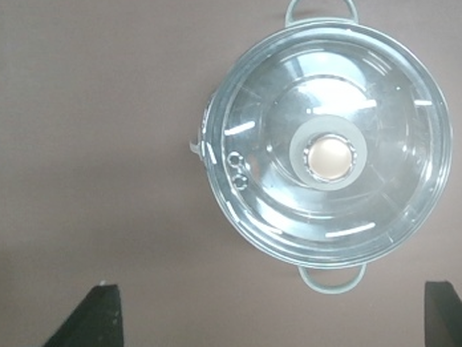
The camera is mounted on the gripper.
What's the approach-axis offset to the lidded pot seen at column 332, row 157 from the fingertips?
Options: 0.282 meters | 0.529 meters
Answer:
0.282 meters
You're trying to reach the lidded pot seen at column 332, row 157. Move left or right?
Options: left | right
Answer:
right
